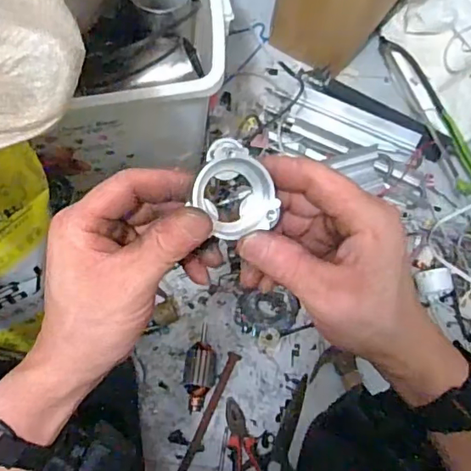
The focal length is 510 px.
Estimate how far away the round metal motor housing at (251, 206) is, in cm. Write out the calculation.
Opposite edges: (231, 138), (231, 241)
Real size ≈ 5.7 cm
Size in the image = 241 − 138 = 103 px
Distance from the camera = focal length × real size / size in the image = 510 × 5.7 / 103 = 28.2 cm
